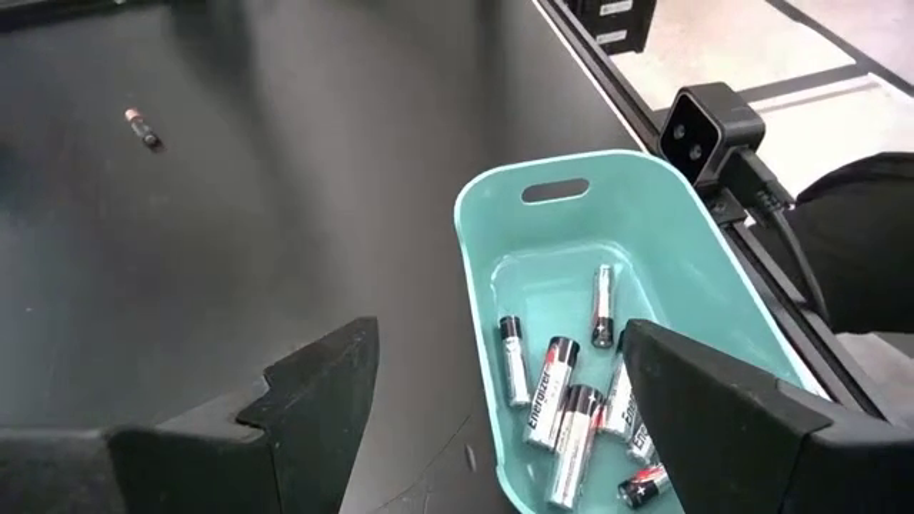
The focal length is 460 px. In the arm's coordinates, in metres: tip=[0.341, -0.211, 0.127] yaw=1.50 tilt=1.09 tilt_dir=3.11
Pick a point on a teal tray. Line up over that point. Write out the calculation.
Teal tray: at (486, 214)
Where the gripper would land: (504, 447)
Offset right in the image ≈ -0.003 m
Offset up in the image ≈ 0.113 m
Image right, in the arm's axes = (cos(yaw), sin(yaw)) = (cos(1.50), sin(1.50)) = (0.071, 0.997)
Image up, in the arm's axes = (-sin(yaw), cos(yaw)) = (-0.997, 0.071)
Move = offset right × image right + offset up × image up = -0.003 × (0.071, 0.997) + 0.113 × (-0.997, 0.071) = (-0.113, 0.005) m
Target = tip + move = (0.341, -0.211) + (-0.113, 0.005) = (0.228, -0.206) m
Length of the move = √((-0.113)² + 0.005²) = 0.113 m
Lined up to begin with (within 0.02 m)? 0.113 ≥ 0.02, so no
